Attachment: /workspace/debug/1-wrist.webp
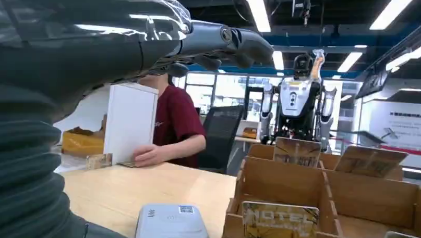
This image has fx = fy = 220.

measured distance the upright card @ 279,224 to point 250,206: 2.6 centimeters
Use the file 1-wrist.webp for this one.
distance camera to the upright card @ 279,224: 16.2 centimeters
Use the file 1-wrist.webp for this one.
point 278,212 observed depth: 15.7 centimeters
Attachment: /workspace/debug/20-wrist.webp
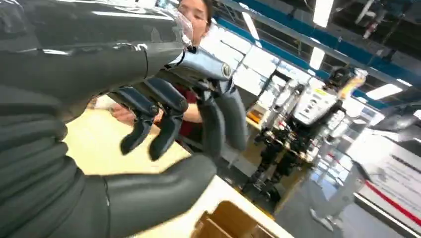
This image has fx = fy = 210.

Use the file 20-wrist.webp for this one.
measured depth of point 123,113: 52.9 centimeters
